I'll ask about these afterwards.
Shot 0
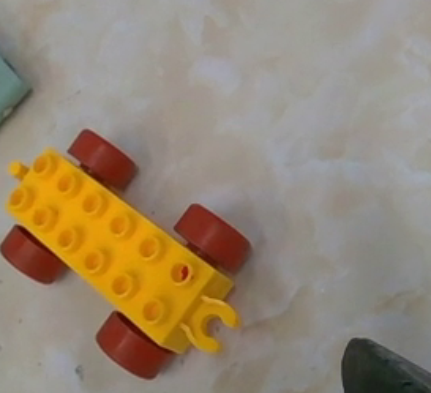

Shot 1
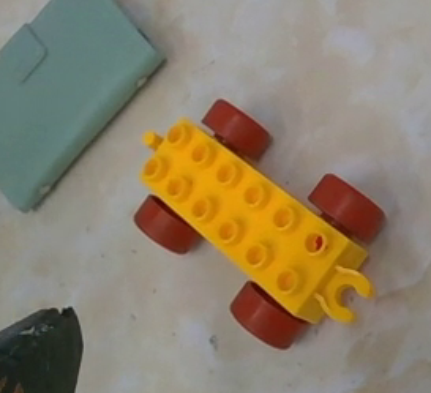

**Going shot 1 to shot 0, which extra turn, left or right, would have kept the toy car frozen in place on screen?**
Left.

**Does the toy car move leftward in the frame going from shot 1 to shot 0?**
Yes.

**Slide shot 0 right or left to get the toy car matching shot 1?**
Right.

